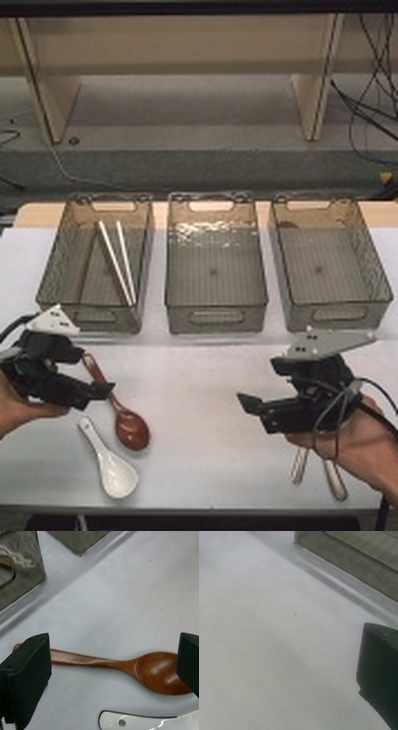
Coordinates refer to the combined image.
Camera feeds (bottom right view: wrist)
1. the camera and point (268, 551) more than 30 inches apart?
No
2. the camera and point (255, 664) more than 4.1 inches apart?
Yes
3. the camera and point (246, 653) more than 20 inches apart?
No
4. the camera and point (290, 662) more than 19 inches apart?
No
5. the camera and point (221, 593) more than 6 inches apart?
Yes
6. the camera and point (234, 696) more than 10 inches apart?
No
